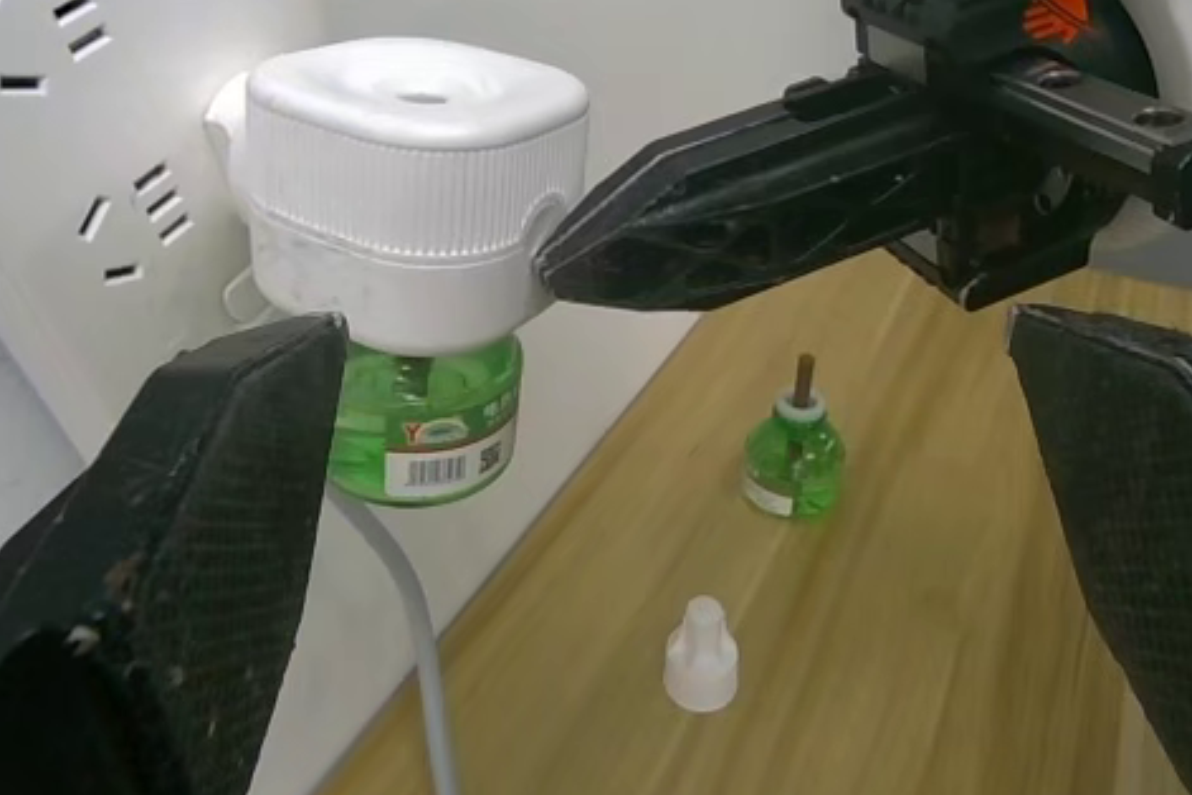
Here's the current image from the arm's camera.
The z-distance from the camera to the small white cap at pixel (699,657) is 353 mm.
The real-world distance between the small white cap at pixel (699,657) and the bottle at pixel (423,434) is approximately 213 mm.
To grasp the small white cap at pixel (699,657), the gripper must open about 26 mm.
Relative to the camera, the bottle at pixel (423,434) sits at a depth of 180 mm.
